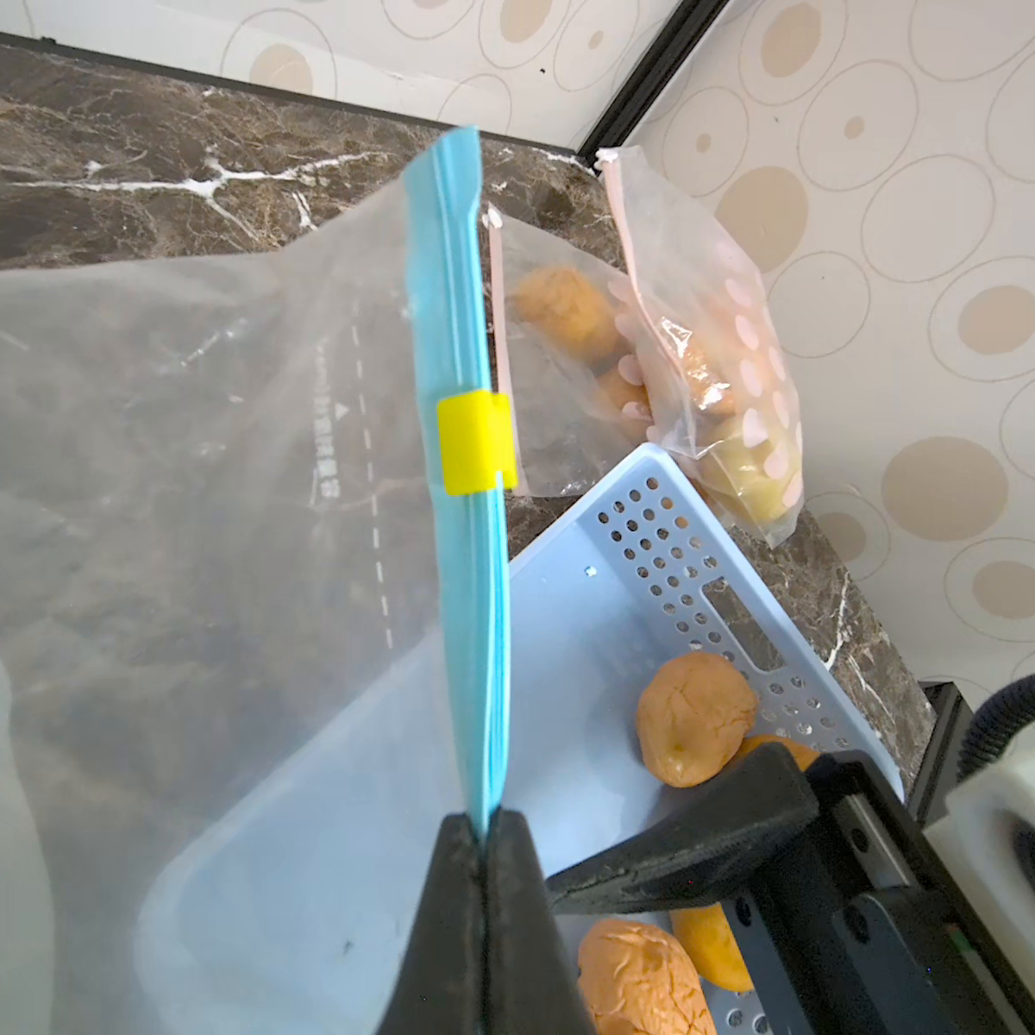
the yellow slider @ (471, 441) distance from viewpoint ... 0.091 m
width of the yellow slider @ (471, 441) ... 0.012 m
